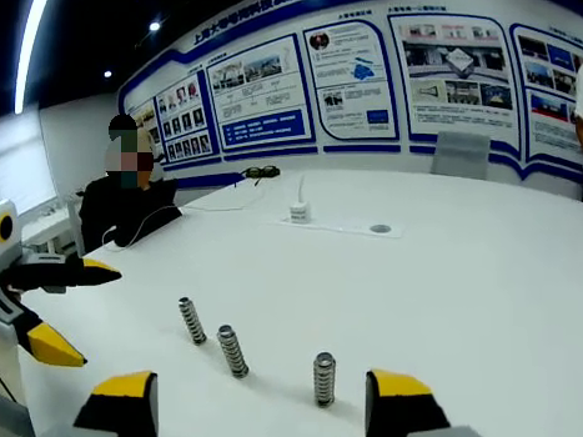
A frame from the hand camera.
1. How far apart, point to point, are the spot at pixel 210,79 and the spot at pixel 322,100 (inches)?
55.1 inches
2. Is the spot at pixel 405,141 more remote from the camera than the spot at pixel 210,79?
no
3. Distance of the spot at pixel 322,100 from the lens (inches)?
85.2 inches
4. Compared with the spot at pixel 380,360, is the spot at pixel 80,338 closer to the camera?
no
